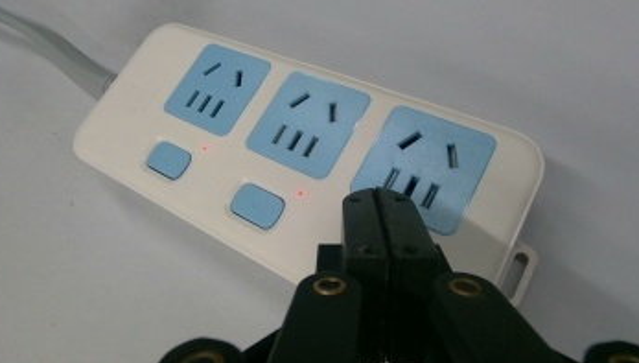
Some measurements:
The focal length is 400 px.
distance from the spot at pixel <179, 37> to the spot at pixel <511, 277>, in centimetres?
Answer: 15.5 cm
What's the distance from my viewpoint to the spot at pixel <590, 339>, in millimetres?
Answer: 114 mm
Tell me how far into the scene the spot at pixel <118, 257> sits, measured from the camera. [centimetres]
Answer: 16.8 cm
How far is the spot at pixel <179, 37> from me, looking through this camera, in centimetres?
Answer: 16.8 cm
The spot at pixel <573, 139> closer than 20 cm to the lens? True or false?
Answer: True
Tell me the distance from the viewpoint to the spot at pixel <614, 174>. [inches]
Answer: 5.1 in
